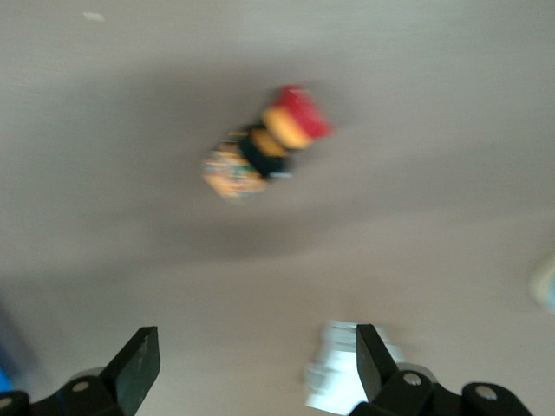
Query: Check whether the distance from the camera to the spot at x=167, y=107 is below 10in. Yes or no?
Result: Yes.
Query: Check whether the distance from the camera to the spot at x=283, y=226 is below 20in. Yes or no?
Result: Yes.
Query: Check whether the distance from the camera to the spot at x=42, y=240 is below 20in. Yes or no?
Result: Yes.
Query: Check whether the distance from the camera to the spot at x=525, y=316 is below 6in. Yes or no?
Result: No.
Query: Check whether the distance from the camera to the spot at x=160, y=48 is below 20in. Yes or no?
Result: Yes.
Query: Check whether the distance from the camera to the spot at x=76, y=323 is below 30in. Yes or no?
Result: Yes.
